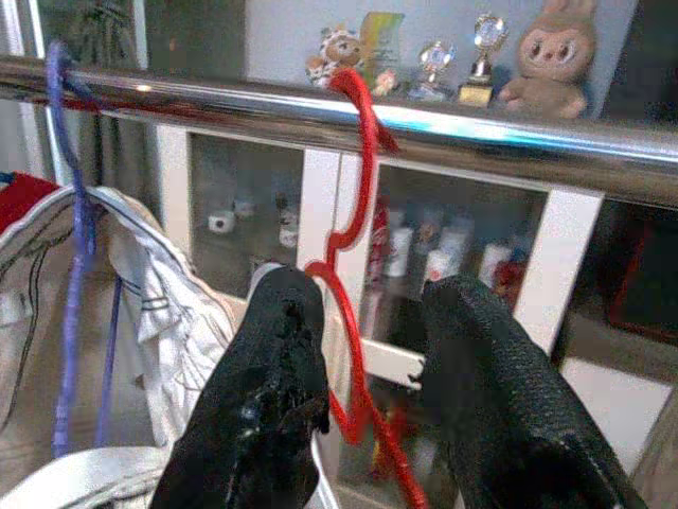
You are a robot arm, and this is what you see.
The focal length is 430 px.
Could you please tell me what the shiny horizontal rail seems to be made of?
It seems to be made of polished metal.
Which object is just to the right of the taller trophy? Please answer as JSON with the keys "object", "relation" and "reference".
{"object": "brownish-pink plush toy with long ears", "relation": "next to", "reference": "taller trophy"}
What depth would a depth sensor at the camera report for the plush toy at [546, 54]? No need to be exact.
roughly 75 centimeters
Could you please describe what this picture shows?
Two black gripper fingers reach toward a red cord draped over a horizontal rail, with a blue-purple cord and white fabric to the left and a glass-fronted cabinet topped with toys and trophies behind.
